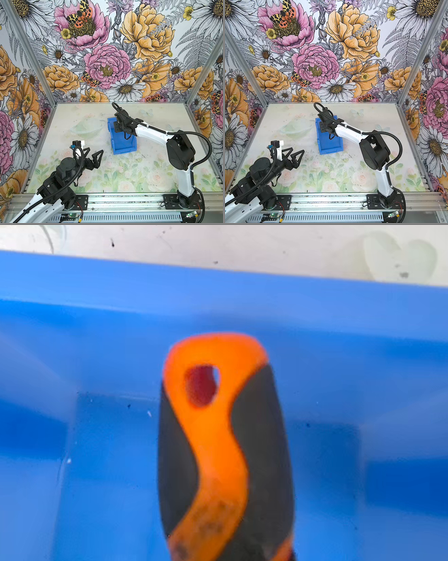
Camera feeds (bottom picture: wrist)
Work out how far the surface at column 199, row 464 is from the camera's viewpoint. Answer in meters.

approx. 0.081 m

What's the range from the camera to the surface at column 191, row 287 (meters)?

approx. 0.101 m

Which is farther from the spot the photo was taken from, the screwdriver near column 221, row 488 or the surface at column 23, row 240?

the surface at column 23, row 240

